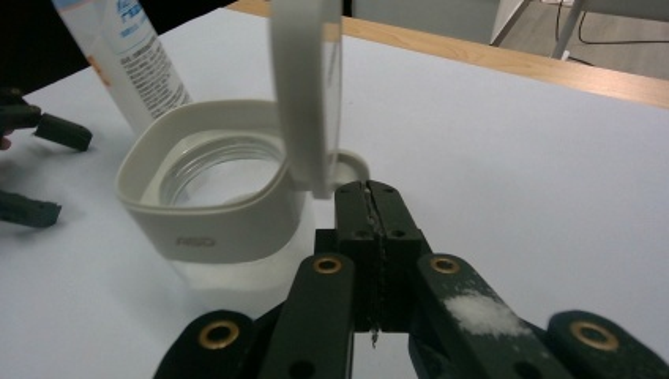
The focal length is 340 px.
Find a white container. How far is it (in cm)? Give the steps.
Location: (108, 24)
Edges: (95, 67), (153, 32)
Apparent size = sqrt((153 - 95)^2 + (67 - 32)^2) = 68 px
True size: about 3.9 cm
Distance from the camera = focal length * true size / apparent size = 340 * 3.9 / 68 = 19.5 cm
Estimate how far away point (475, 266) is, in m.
0.215
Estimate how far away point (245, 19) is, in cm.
52.2
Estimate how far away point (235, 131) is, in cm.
18.3
